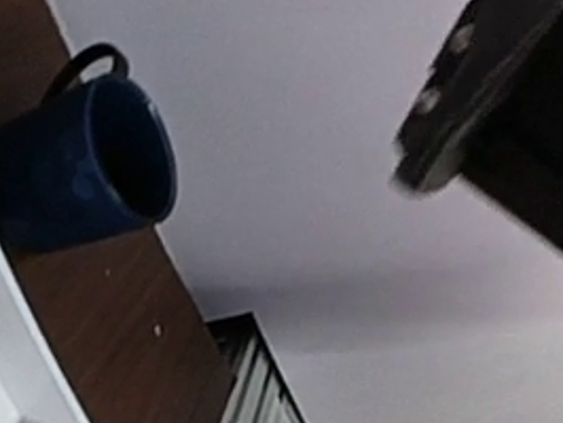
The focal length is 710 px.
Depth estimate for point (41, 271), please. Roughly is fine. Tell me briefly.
About 42cm from the camera.

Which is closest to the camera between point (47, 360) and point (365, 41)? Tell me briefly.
Point (47, 360), it seems.

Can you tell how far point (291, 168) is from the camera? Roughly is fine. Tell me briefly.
Depth: 60cm.

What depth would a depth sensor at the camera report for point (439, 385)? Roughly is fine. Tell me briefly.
68cm.

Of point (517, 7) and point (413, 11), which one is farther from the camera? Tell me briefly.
My answer is point (413, 11).

